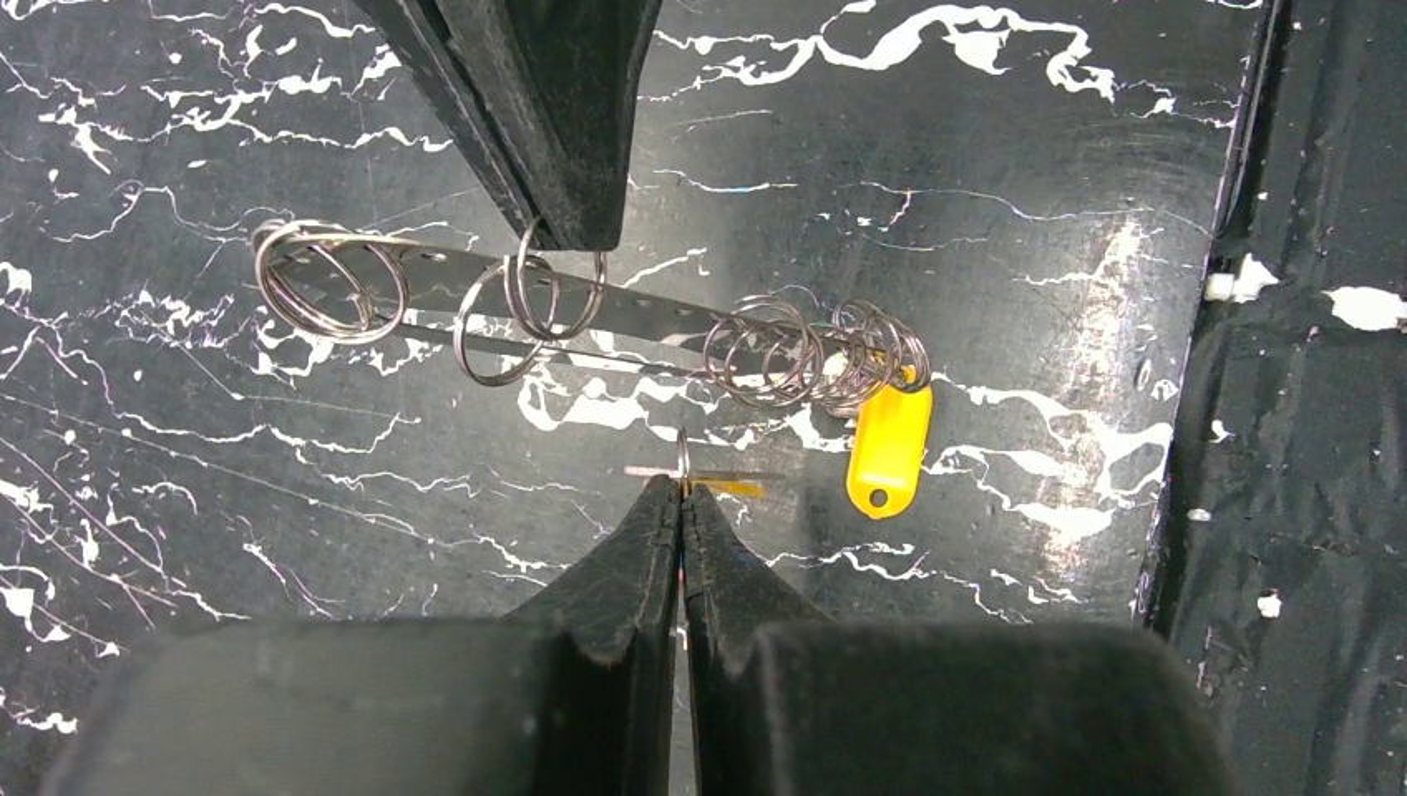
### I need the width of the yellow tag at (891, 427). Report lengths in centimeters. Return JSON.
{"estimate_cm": 2.1}

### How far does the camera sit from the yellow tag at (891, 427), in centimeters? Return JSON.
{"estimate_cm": 22.7}

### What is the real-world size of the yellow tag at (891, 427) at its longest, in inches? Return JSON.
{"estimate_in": 1.6}

